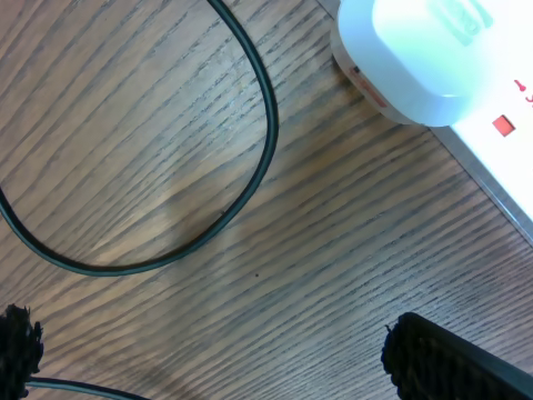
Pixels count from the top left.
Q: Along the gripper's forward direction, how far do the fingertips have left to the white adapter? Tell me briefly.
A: Approx. 2.9 centimetres.
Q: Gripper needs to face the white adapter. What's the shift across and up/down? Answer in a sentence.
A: Move the gripper 6.4 centimetres to the right and 6.4 centimetres up.
